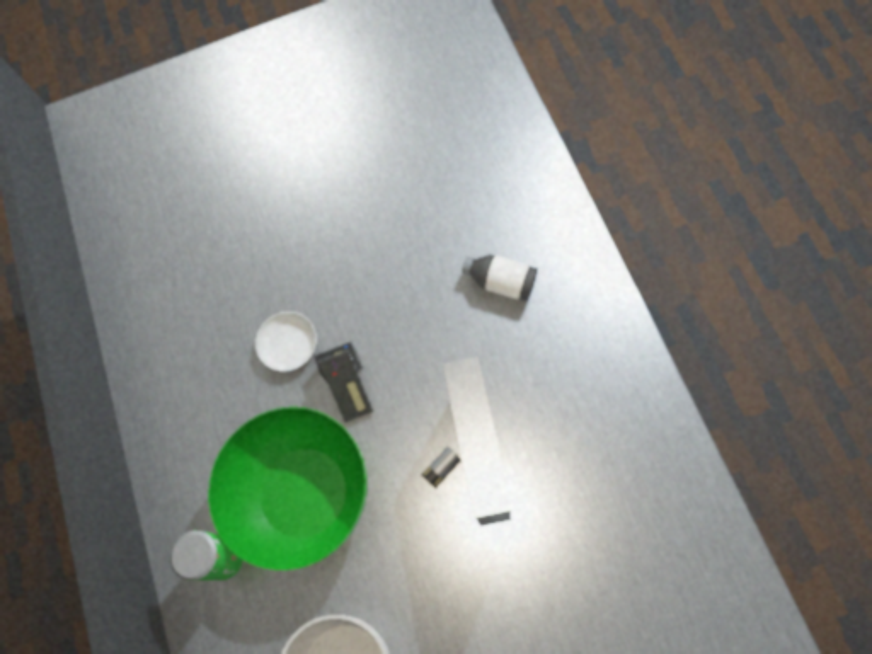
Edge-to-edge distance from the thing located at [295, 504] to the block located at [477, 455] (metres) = 0.142 metres
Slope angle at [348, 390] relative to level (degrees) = 35 deg
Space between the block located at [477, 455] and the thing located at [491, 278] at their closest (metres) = 0.154 metres
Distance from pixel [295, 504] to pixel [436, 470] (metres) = 0.228 metres
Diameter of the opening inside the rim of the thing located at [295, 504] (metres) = 0.230 metres
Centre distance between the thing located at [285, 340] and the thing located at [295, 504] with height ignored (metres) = 0.246 metres
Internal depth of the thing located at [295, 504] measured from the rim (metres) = 0.089 metres
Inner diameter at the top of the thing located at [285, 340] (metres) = 0.098 metres
